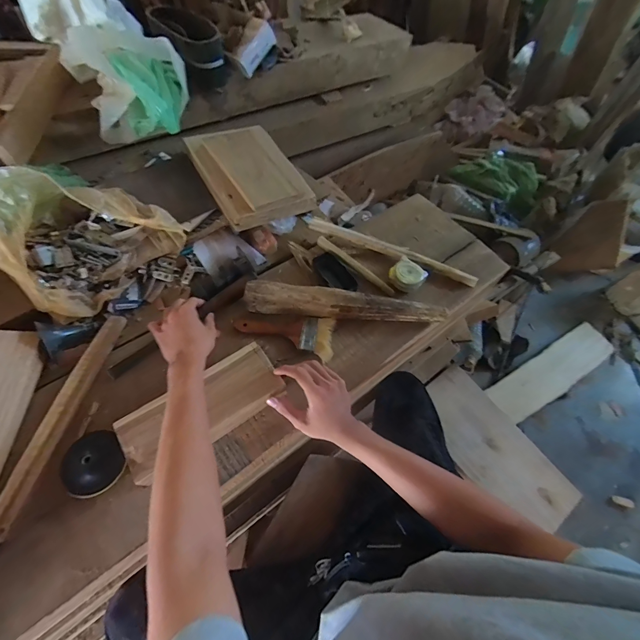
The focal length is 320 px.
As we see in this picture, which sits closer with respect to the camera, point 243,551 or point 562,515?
point 243,551

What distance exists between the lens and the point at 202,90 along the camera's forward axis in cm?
85.3

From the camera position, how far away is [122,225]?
24.12 inches

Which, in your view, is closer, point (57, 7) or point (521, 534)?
point (521, 534)

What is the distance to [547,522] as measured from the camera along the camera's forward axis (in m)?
0.998

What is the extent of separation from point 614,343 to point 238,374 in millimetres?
1680

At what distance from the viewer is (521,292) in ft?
4.631

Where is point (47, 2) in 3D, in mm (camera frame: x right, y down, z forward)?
(-520, -606, 607)

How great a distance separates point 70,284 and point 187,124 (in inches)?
25.28

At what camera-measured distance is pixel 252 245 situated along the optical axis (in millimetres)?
701

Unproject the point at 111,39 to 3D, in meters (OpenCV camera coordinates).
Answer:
(-0.419, -0.565, 0.639)

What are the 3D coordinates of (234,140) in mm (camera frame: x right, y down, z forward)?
(-193, -403, 715)

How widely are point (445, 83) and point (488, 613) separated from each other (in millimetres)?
1482

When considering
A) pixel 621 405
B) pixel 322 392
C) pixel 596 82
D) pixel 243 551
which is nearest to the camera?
pixel 322 392

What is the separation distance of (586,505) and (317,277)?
1.194 metres

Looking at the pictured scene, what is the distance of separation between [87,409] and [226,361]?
0.747 ft

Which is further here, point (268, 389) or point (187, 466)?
point (268, 389)

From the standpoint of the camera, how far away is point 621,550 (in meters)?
1.010

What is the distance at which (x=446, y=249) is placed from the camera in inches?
29.13

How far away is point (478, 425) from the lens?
43.91 inches

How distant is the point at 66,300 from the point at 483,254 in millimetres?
836

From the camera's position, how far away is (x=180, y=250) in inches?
24.97

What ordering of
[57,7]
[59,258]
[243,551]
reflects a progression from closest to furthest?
1. [59,258]
2. [57,7]
3. [243,551]
